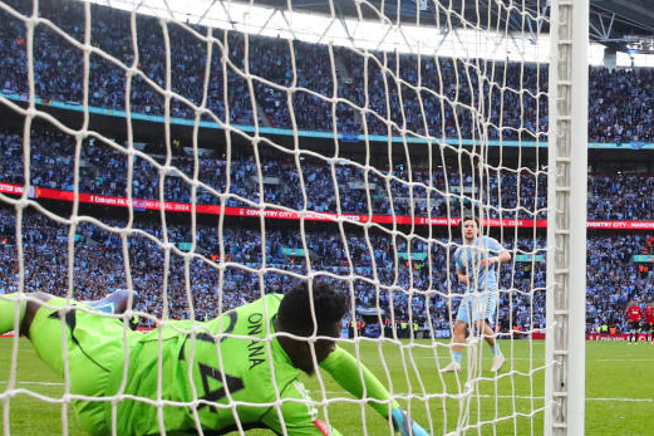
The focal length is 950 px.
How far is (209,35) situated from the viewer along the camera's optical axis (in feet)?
7.35

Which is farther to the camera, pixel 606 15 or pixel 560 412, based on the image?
pixel 606 15

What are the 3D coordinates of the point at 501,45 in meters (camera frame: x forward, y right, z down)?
(3.87, 0.71, -0.70)

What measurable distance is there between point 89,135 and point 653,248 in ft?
119

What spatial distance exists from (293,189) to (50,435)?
31.5 meters

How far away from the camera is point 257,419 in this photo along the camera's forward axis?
130 inches

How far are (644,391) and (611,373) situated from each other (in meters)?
2.32

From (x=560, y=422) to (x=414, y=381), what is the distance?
18.0 ft

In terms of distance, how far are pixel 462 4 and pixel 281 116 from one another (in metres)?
33.9

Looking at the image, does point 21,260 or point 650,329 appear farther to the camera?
point 650,329

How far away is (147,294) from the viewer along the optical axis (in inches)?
1114

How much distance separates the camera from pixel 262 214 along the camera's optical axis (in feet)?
8.05

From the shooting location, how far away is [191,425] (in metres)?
3.43

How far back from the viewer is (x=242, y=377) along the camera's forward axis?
3.32 meters

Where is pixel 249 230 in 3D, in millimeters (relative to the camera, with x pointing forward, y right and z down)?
(34796, -2797, 468)

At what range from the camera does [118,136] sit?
32.8m

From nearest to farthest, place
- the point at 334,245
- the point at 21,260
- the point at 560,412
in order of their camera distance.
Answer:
the point at 21,260, the point at 560,412, the point at 334,245

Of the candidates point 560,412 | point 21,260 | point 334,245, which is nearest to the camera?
point 21,260

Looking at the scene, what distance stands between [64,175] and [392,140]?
29.6 meters

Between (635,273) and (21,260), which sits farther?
(635,273)

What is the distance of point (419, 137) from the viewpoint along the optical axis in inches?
122

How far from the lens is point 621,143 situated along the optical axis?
120 ft

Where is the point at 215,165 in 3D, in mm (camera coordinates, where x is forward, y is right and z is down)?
(33967, -3902, -1838)
